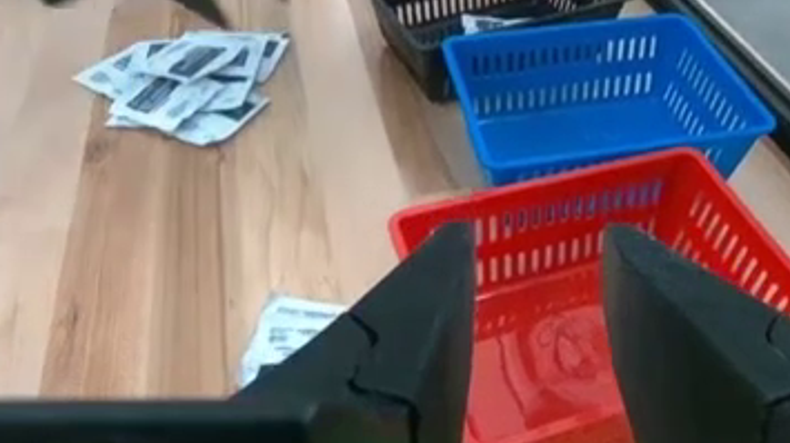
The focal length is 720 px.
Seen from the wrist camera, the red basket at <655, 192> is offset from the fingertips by 0.08 m to the right.
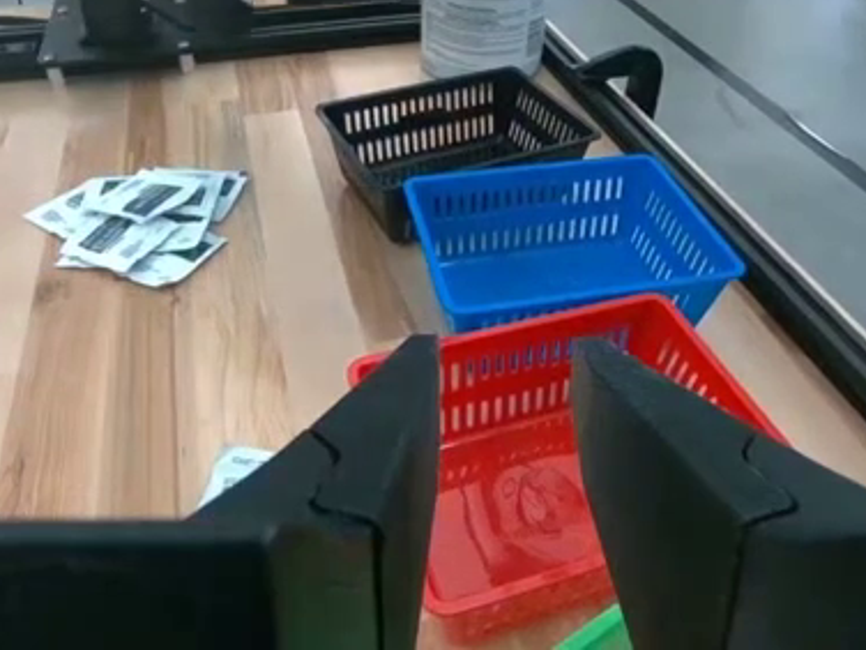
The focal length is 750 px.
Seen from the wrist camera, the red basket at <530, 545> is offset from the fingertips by 0.03 m to the right.
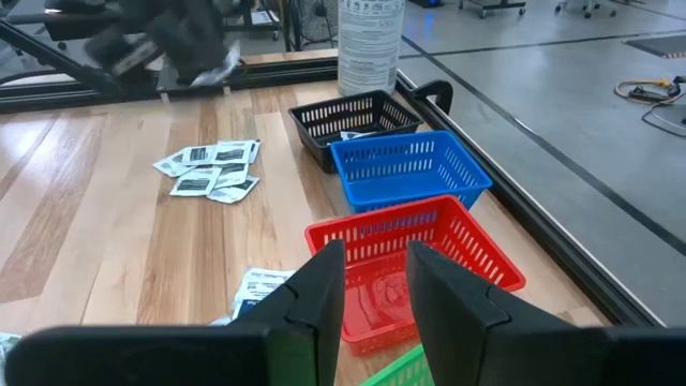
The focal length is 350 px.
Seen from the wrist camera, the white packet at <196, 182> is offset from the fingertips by 0.20 m to the left.
